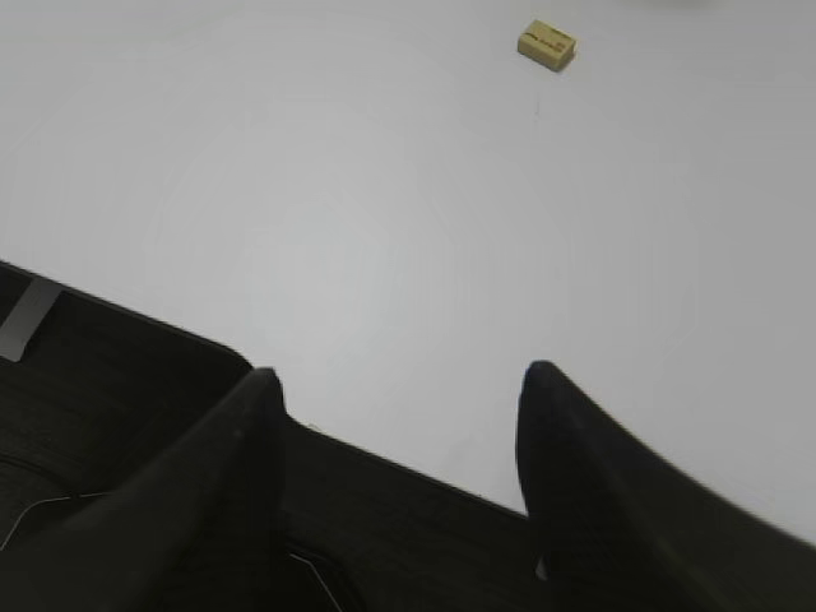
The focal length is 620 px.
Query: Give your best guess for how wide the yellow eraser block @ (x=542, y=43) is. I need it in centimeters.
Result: About 2.3 centimeters across.
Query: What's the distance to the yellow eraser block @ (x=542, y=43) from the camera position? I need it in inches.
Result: Its depth is about 15.7 inches.
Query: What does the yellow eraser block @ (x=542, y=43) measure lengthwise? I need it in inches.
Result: 1.3 inches, roughly.
